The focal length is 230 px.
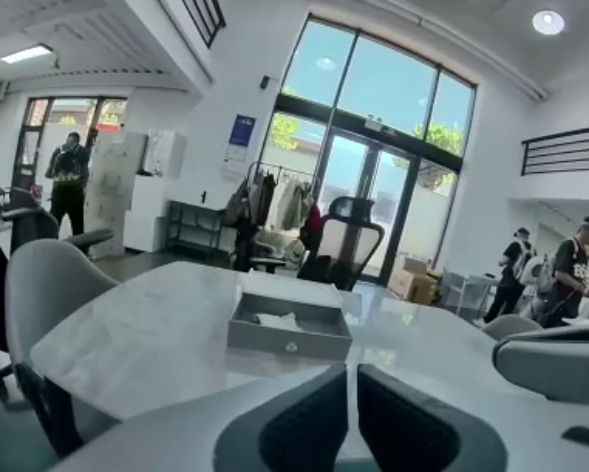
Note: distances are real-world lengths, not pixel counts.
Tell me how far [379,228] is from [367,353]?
93.2 cm

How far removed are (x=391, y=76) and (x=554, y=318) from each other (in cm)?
431.1

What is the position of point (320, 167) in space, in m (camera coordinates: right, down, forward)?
(0.399, -1.101, 3.704)

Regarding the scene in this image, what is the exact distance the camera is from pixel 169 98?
336.6 centimetres

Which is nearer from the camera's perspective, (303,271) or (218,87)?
(303,271)

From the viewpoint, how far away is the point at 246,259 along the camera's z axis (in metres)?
3.05

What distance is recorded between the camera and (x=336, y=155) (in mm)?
3723

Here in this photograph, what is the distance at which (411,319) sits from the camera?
0.70 metres

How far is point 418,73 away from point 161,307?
5.02 meters

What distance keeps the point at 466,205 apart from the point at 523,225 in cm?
168.4

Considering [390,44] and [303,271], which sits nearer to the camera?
[303,271]

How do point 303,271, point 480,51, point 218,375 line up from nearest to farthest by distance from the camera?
1. point 218,375
2. point 303,271
3. point 480,51

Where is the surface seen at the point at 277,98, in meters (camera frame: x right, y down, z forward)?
(-0.340, -2.205, 3.563)

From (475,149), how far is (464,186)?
756 millimetres

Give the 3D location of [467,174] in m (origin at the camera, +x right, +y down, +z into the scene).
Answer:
(3.017, -1.183, 3.383)

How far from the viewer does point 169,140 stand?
3.11m

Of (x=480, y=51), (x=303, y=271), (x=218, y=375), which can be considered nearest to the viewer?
(x=218, y=375)

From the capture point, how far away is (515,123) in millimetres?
3178

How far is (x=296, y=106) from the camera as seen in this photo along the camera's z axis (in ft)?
11.76

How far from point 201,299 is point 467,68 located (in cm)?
537.2

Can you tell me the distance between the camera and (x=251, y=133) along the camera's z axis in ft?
11.21

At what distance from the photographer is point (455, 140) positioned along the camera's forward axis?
11.700 feet

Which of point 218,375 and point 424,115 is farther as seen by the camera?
point 424,115
